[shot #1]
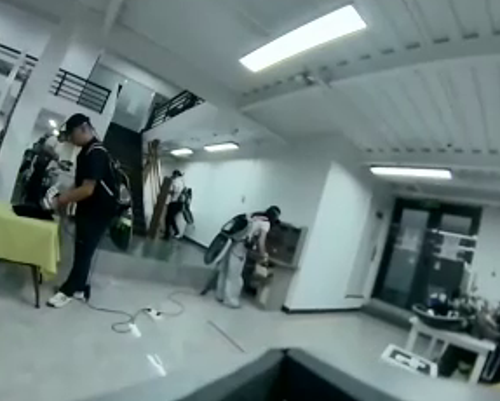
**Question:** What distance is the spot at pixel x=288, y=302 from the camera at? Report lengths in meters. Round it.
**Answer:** The camera's distance to the spot at pixel x=288, y=302 comes out to 3.9 m.

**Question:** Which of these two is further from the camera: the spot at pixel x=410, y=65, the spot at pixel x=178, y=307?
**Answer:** Of the spot at pixel x=410, y=65 and the spot at pixel x=178, y=307, the more distant from the viewpoint is the spot at pixel x=178, y=307.

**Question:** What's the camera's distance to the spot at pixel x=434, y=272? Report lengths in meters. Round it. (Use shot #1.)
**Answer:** Measured from the camera, the spot at pixel x=434, y=272 is 4.4 m away.

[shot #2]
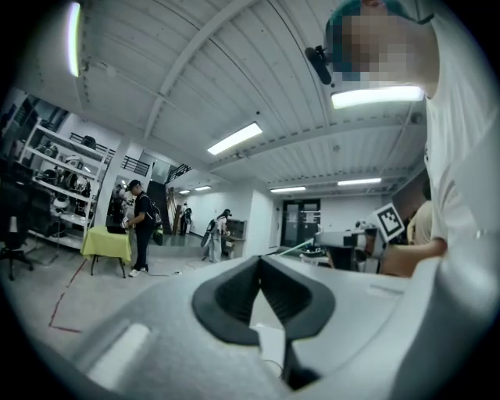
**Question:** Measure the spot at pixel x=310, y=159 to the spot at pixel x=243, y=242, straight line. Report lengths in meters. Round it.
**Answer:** The vector from the spot at pixel x=310, y=159 to the spot at pixel x=243, y=242 has a length of 3.4 m.

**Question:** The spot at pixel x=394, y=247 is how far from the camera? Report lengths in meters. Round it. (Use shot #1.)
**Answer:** The camera is separated from the spot at pixel x=394, y=247 by 5.1 m.

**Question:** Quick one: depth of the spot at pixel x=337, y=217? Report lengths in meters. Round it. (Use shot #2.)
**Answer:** The distance from the camera to the spot at pixel x=337, y=217 is 4.7 m.

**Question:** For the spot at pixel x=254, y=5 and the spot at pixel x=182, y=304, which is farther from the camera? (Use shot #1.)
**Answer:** Between the spot at pixel x=182, y=304 and the spot at pixel x=254, y=5, the one that lies farther from the camera is the spot at pixel x=182, y=304.

